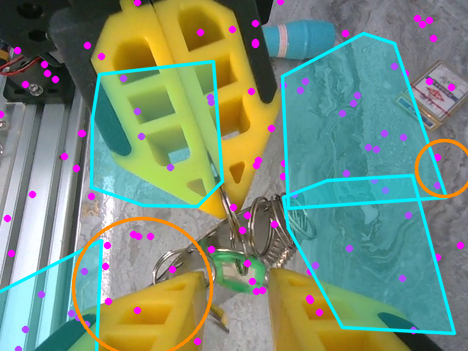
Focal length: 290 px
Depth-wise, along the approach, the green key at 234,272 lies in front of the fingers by 1.9 centimetres.
